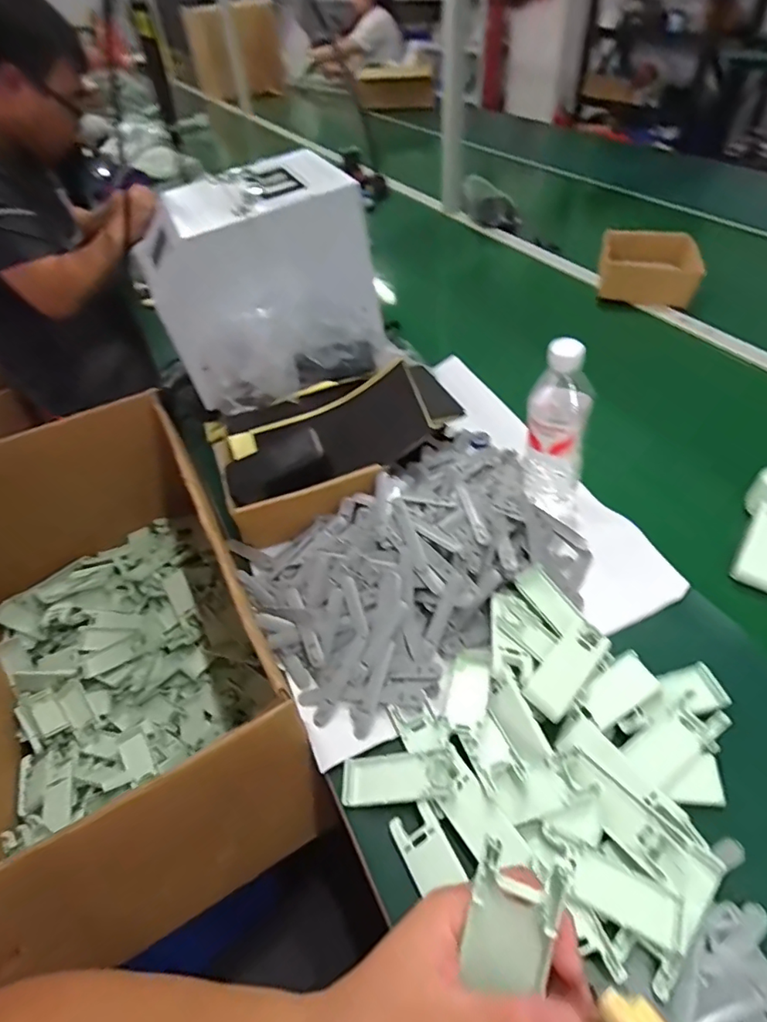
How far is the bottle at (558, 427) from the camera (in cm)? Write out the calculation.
Opposite edges: (572, 338), (541, 510)
True size ≈ 19.9 cm
Size in pixels = √((572 - 541)² + (510 - 338)²) = 175 px
Focal length ≈ 530 px
Distance = focal length · true size / size in pixels = 530 · 19.9 / 175 = 60.3 cm
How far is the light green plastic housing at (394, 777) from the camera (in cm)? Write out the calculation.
Opposite edges: (341, 785), (461, 772)
True size ≈ 10.5 cm
Size in pixels = √((461 - 341)² + (785 - 772)²) = 121 px
Distance = focal length · true size / size in pixels = 530 · 10.5 / 121 = 46.0 cm
